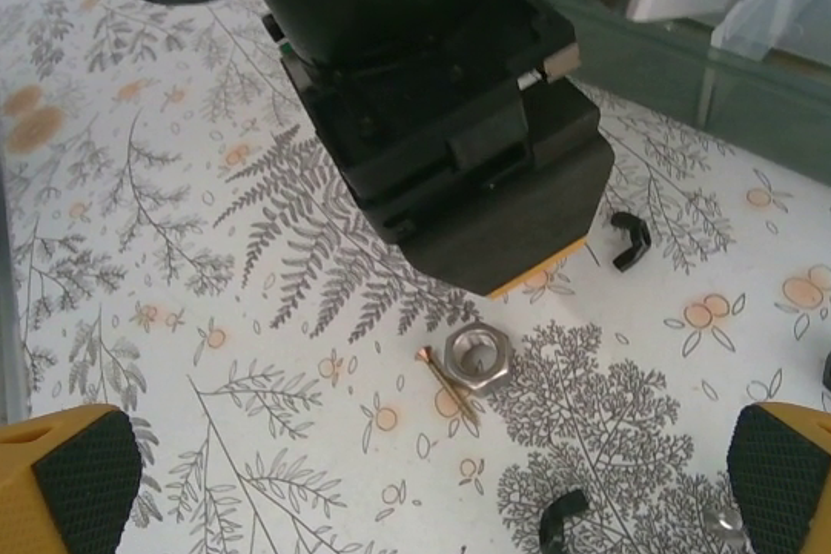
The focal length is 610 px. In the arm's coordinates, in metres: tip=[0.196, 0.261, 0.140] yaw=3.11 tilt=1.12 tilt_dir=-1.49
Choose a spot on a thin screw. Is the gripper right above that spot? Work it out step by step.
Thin screw: at (424, 353)
Spot straight below the gripper: (527, 552)
Gap right in the image ~ -0.032 m
Gap up in the image ~ 0.069 m
Image right, in the arm's axes = (cos(yaw), sin(yaw)) = (cos(3.11), sin(3.11)) = (-1.000, 0.032)
Image up, in the arm's axes = (-sin(yaw), cos(yaw)) = (-0.032, -1.000)
Move = gap right * image right + gap up * image up = -0.032 * (-1.000, 0.032) + 0.069 * (-0.032, -1.000) = (0.030, -0.070) m
New position = tip + move = (0.196, 0.261) + (0.030, -0.070) = (0.226, 0.191) m
Length of the move = sqrt(0.030**2 + (-0.070)**2) = 0.076 m
Lined up (within 0.02 m)? 0.076 >= 0.02, so no
